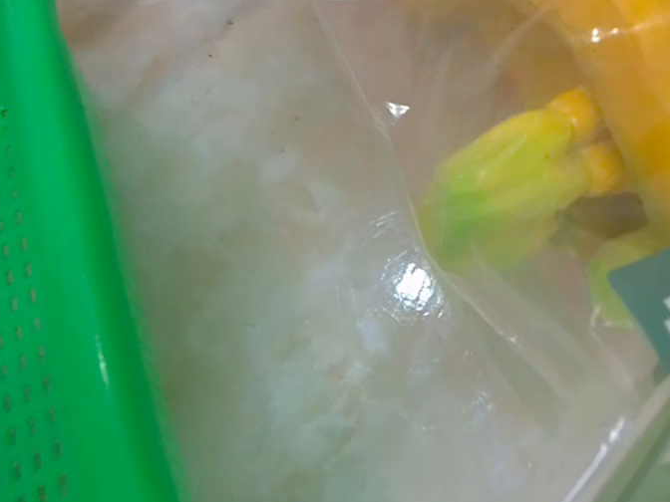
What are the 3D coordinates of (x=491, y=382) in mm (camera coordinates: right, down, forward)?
(53, 41, 219)

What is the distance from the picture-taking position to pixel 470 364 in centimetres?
22.4

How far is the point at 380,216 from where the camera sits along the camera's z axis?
0.850 feet

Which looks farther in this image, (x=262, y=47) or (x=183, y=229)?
(x=262, y=47)

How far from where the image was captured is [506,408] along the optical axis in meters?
0.213

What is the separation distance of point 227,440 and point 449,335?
79mm

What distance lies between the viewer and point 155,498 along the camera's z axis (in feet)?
0.443

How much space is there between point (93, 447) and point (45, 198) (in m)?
0.056

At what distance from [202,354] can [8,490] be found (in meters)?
0.068

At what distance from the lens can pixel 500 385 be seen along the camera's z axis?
0.712 feet

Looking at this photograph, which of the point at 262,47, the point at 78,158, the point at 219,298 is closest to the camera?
the point at 78,158

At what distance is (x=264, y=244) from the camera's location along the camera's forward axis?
0.883 ft

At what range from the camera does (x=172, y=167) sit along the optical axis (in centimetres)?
29.8

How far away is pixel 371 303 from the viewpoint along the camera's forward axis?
0.245 m

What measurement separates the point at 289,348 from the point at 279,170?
7.1cm

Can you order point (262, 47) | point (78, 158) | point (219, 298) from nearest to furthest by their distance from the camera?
point (78, 158), point (219, 298), point (262, 47)

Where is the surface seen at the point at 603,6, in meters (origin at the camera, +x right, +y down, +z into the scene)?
(0.062, -0.053, 0.143)

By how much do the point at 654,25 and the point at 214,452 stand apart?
0.184 m

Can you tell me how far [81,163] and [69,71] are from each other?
3.3cm

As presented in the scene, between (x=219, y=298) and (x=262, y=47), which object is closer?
(x=219, y=298)

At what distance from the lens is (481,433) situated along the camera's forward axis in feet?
0.698

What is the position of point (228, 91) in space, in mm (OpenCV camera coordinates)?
(-41, -64, 309)
